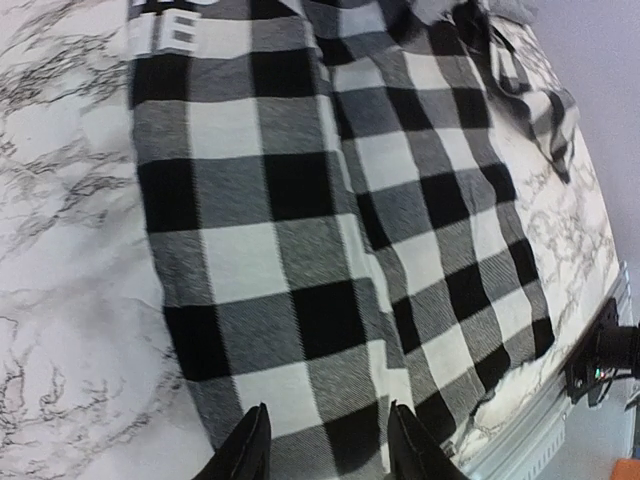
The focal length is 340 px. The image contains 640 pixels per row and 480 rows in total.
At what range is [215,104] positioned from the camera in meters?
0.168

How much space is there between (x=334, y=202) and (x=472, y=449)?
0.251 meters

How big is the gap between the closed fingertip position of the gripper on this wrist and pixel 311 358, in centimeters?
8.6

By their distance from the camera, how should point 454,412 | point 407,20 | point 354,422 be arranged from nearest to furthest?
point 354,422
point 454,412
point 407,20

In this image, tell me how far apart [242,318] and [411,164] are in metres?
0.158

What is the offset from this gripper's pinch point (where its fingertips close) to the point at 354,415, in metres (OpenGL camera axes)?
(0.016, -0.046, -0.089)

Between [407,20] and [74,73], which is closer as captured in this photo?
[74,73]

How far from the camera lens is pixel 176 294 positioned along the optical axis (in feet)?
0.513

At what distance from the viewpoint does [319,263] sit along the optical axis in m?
0.184

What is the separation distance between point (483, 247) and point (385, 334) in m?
0.124

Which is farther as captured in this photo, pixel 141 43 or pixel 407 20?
pixel 407 20

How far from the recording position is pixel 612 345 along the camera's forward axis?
318 mm

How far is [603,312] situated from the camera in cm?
37.5

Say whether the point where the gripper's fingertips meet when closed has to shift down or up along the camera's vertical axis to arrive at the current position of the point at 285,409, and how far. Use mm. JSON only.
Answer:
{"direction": "down", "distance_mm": 36}

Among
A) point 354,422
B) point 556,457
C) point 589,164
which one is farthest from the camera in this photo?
point 589,164

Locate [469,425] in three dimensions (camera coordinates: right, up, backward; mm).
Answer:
(118, -148, -235)

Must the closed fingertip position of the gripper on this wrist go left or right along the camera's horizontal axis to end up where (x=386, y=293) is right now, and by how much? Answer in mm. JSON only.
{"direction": "right", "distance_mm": 38}

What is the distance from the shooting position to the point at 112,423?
5.84 inches

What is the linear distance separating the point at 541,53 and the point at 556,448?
58.5cm

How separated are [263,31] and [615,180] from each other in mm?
565

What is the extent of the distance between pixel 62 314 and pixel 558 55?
0.721 metres

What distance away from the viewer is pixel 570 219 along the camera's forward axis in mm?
356

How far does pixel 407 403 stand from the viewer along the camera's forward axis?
8.27 inches

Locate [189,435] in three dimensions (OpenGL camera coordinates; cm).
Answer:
(-8.0, -11.0, -16.5)

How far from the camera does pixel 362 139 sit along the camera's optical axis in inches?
8.89

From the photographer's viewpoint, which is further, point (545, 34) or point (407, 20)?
point (545, 34)

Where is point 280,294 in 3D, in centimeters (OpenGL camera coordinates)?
(-2.4, -2.5, -17.5)
